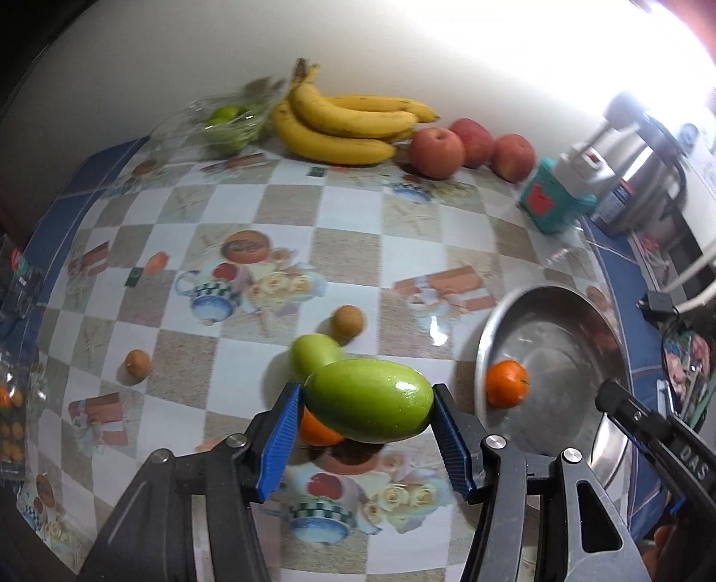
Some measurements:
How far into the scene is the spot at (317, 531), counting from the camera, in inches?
Approximately 6.2 inches.
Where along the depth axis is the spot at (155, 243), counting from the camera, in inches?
Approximately 9.4 inches.
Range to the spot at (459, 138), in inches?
Approximately 12.4 inches.
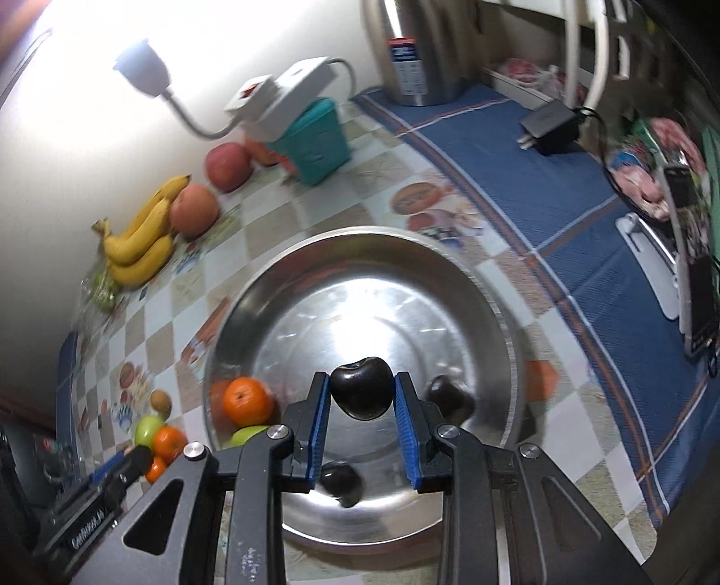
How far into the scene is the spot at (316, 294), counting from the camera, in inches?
Approximately 9.3 inches.
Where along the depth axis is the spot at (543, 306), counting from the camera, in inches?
Approximately 7.0 inches.
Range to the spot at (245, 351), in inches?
Approximately 8.9 inches.
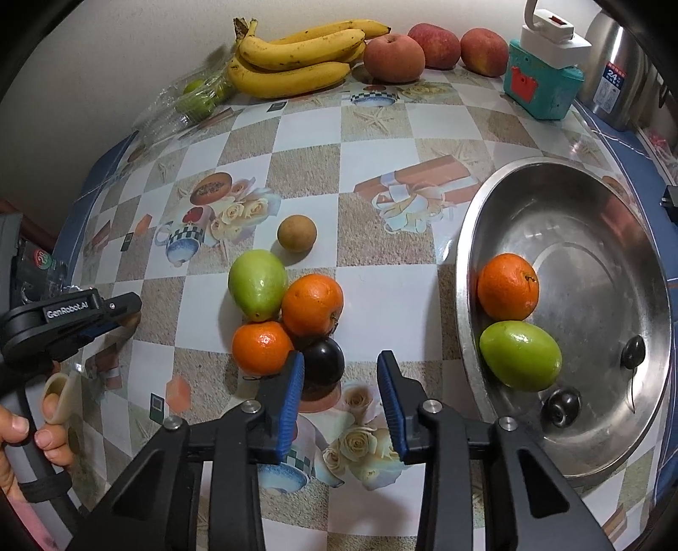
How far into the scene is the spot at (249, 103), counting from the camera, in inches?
Approximately 10.7 inches.
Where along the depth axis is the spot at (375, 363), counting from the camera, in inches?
Approximately 6.0 inches.
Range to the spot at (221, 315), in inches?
Approximately 7.2 inches.
